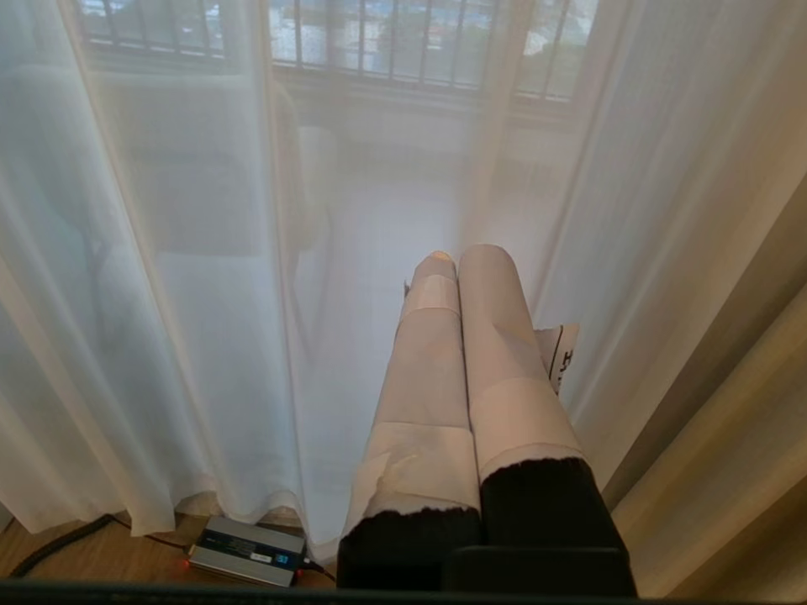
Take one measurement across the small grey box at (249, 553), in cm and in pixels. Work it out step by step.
Physical span ≈ 22.6 cm
Edge pixels: (196, 540), (302, 566)
Apparent span = √((302 − 196)² + (566 − 540)²) = 109 px
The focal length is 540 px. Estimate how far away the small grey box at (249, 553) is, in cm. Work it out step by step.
Distance from the camera = focal length × physical span ÷ apparent span = 540 × 22.6 ÷ 109 = 112.0 cm
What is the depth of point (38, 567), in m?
1.04
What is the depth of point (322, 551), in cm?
110.4
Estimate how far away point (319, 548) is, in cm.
110.2
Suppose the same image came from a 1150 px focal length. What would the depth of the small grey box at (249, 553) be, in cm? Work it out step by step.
Distance from the camera = focal length × physical span ÷ apparent span = 1150 × 22.6 ÷ 109 = 238.4 cm
